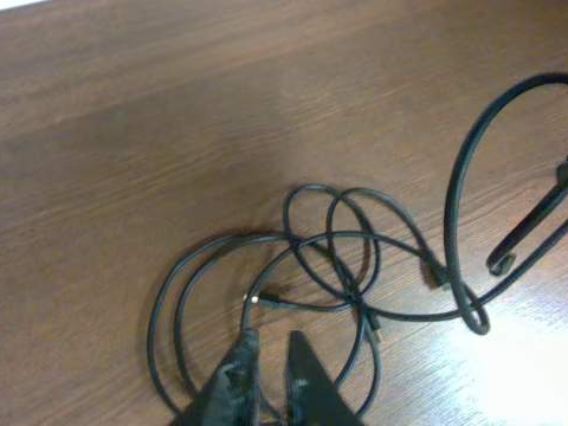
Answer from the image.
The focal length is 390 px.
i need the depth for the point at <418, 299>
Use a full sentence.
Relative to the camera, the point at <418, 299> sits at a depth of 39.8 cm.
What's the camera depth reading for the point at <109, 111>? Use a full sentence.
From the viewpoint of this photo, the point at <109, 111> is 39.0 cm away.
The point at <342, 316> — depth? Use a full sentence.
The estimated depth of the point at <342, 316> from the camera is 37.7 cm.
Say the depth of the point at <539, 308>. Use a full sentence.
Relative to the camera, the point at <539, 308> sits at a depth of 42.4 cm.
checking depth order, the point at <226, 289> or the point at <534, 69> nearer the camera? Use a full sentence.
Between the point at <226, 289> and the point at <534, 69>, the lens is nearest to the point at <226, 289>.
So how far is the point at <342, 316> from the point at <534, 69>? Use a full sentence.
Measured in 3D, the distance from the point at <342, 316> to the point at <534, 69> is 44.7 cm.
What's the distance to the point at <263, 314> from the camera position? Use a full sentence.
The image puts the point at <263, 314> at a depth of 36.2 cm.
